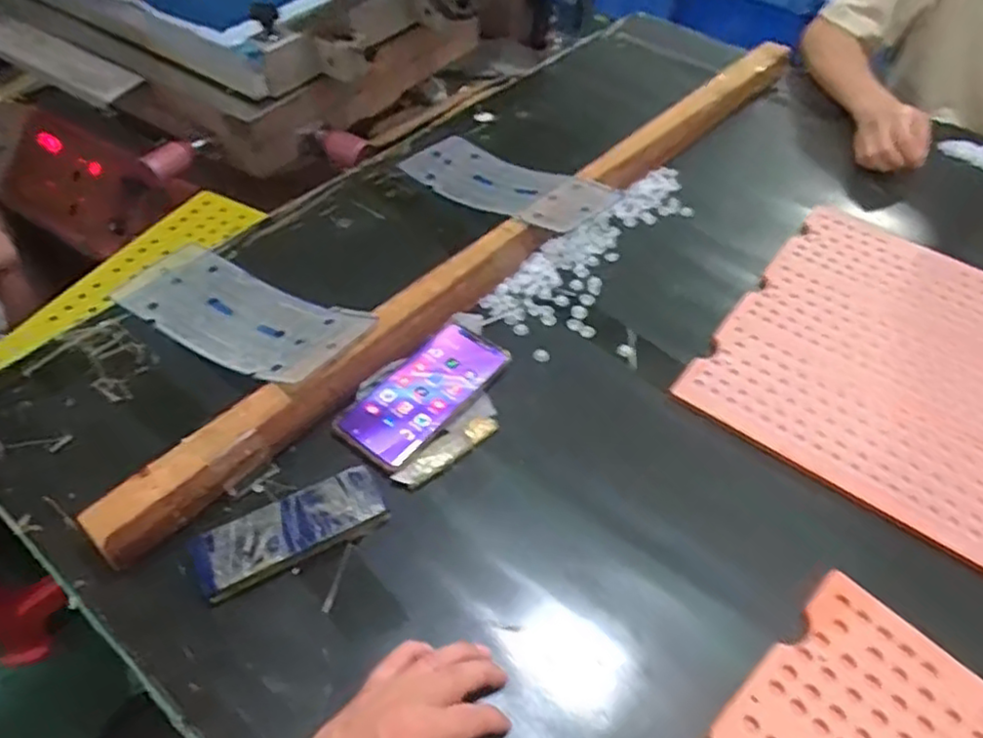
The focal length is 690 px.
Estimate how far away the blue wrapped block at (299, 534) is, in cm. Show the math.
Edges: (196, 575), (380, 490)
Physical size across the line of sight ≈ 15.9 cm
Apparent size = √((380 − 196)² + (575 − 490)²) = 203 px
Distance from the camera = focal length × physical size ÷ apparent size = 690 × 15.9 ÷ 203 = 54.0 cm
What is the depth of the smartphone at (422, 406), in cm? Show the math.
Edges: (359, 451), (483, 339)
Physical size across the line of sight ≈ 15.4 cm
Apparent size = √((483 − 359)² + (451 − 339)²) = 167 px
Distance from the camera = focal length × physical size ÷ apparent size = 690 × 15.4 ÷ 167 = 63.6 cm
